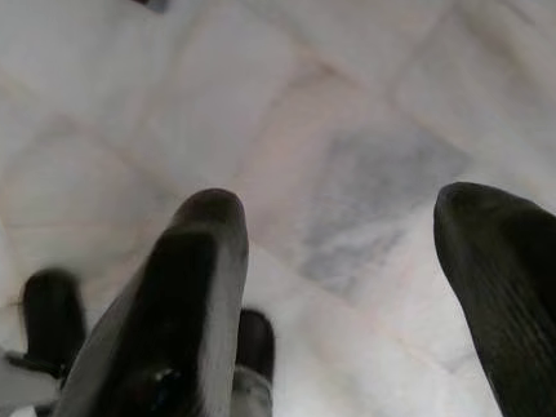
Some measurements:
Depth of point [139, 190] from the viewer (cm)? Close to 67.0 cm.
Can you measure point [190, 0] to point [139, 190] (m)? Estimated: 0.264 m.
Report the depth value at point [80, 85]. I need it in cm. Point [80, 85] sits about 68.3 cm away.
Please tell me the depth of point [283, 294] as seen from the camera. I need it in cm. Looks like 65.4 cm.
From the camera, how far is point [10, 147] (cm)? Its depth is about 68.1 cm.
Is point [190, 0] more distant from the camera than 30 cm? Yes.
